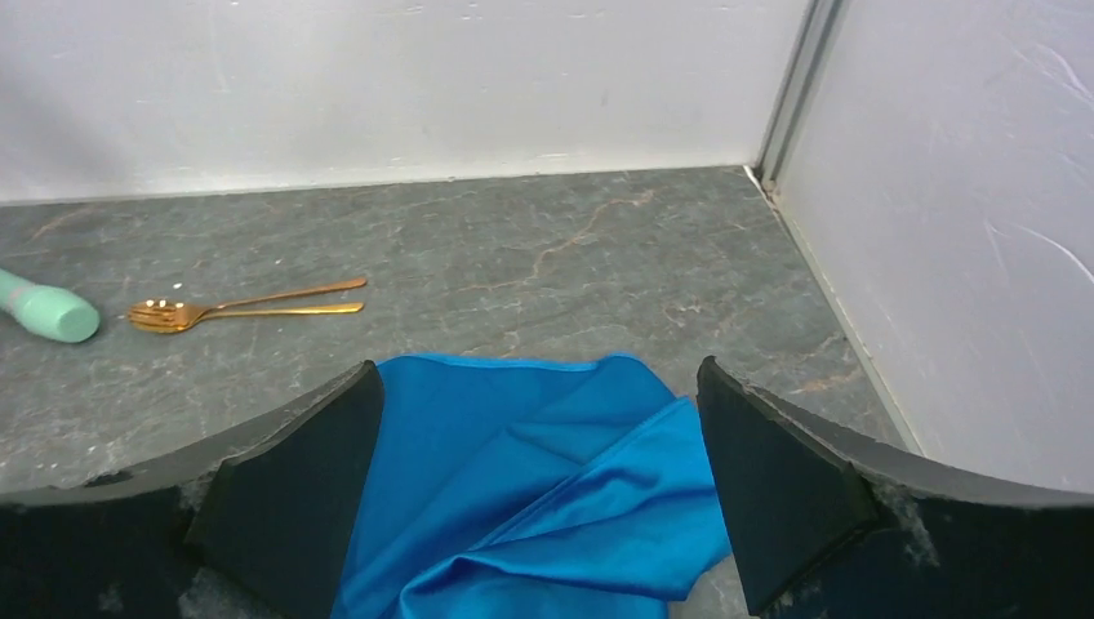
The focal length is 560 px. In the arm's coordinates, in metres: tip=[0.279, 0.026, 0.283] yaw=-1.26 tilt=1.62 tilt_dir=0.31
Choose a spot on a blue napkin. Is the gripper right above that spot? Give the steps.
Blue napkin: at (541, 512)
Where the gripper would land: below the picture
Gap right in the picture: about -0.005 m
Gap up in the picture: about 0.066 m
Picture right, in the arm's axes = (cos(yaw), sin(yaw)) = (cos(-1.26), sin(-1.26)) = (0.306, -0.952)
Picture up, in the arm's axes = (-sin(yaw), cos(yaw)) = (0.952, 0.306)
Move = gap right * picture right + gap up * picture up = -0.005 * (0.306, -0.952) + 0.066 * (0.952, 0.306) = (0.061, 0.025) m
Goal = tip + move = (0.279, 0.026) + (0.061, 0.025) = (0.340, 0.051) m
Distance to move = sqrt(0.061^2 + 0.025^2) = 0.066 m
Lined up (within 0.02 m)? 0.066 >= 0.02, so no
